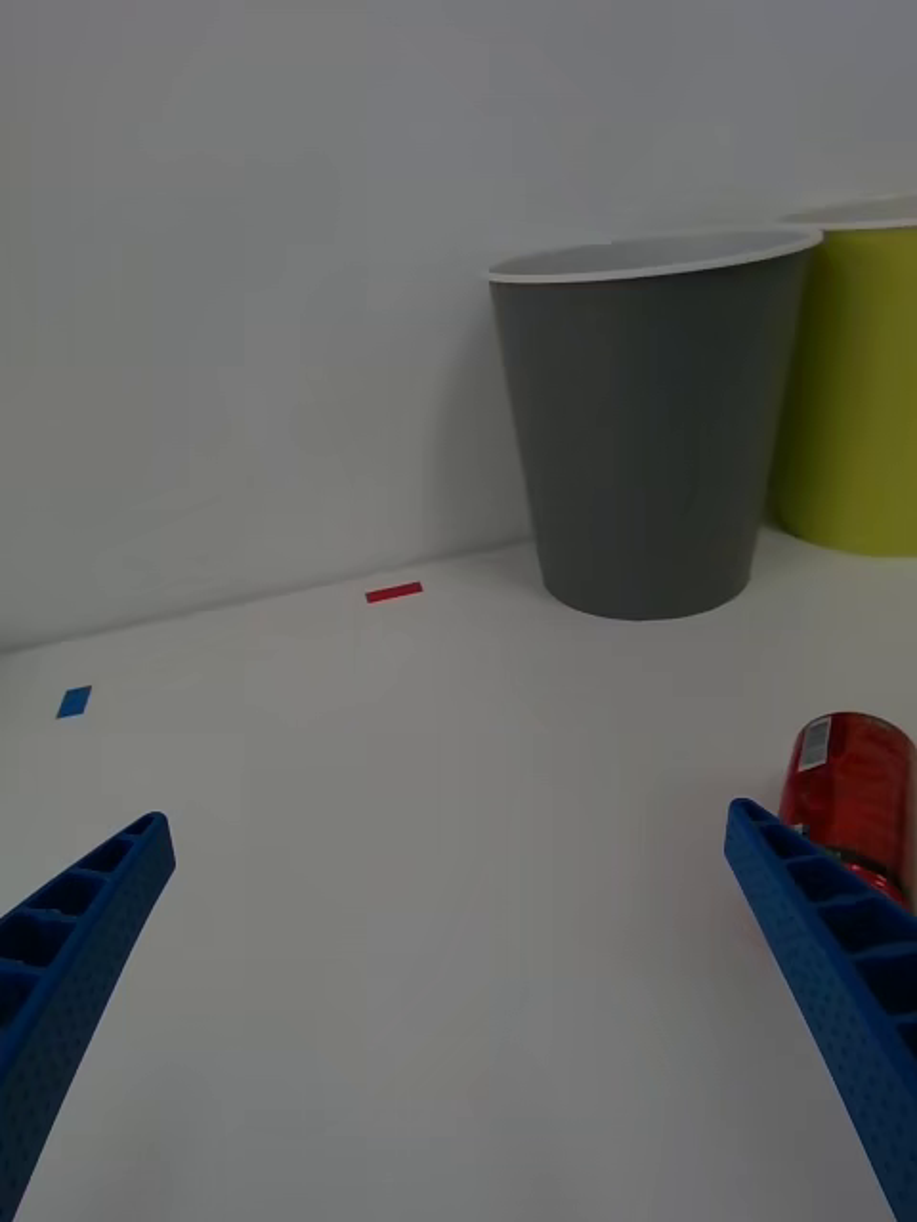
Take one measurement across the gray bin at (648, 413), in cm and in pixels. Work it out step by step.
Physical span ≈ 28.6 cm
Edges: (653, 238), (694, 611)
Apparent span = √((694 − 653)² + (611 − 238)²) = 375 px
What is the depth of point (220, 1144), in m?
0.255
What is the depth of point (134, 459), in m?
0.561
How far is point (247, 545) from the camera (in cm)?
61.2
